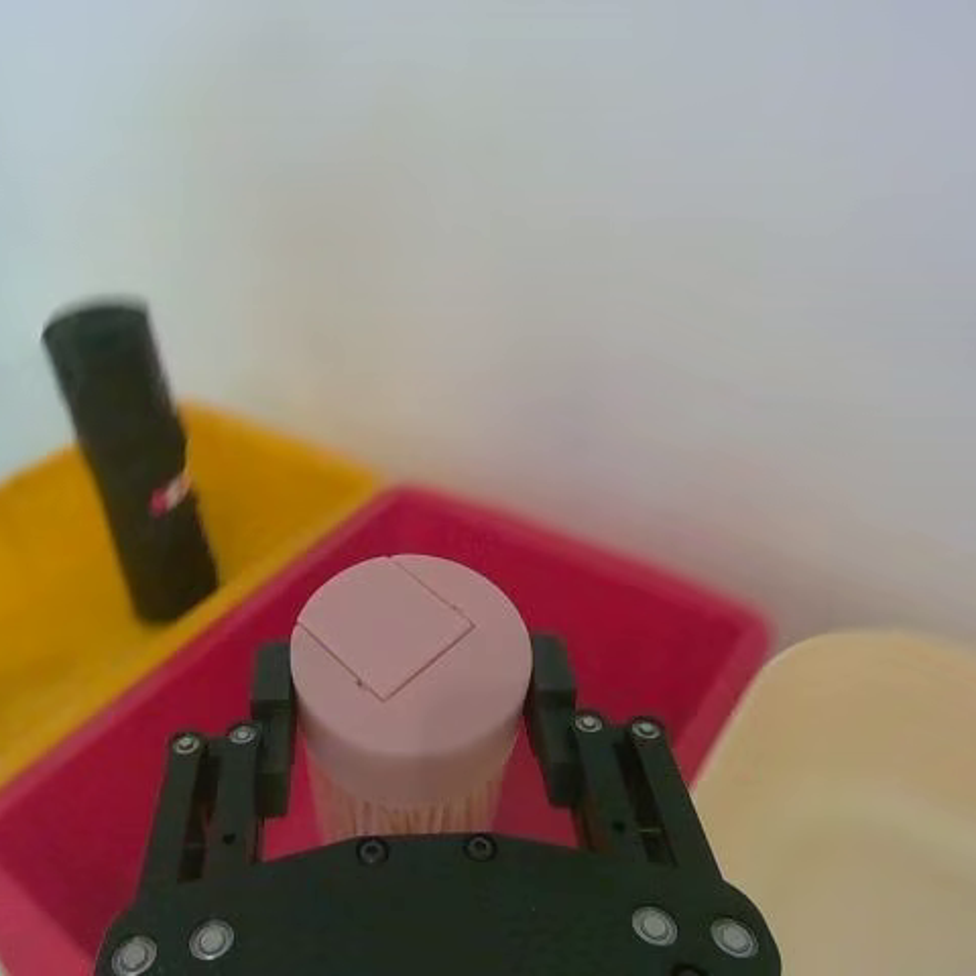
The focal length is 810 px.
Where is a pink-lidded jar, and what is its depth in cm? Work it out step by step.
Position in the image: (409, 649)
Edge pixels: (300, 702), (527, 687)
Span in the image = sqrt((527 - 300)^2 + (702 - 687)^2) = 227 px
True span ≈ 4.4 cm
Depth = focal length * true span / span in the image = 810 * 4.4 / 227 = 15.7 cm
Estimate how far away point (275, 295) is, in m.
0.482
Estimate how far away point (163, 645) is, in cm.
31.3
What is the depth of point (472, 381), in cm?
42.1
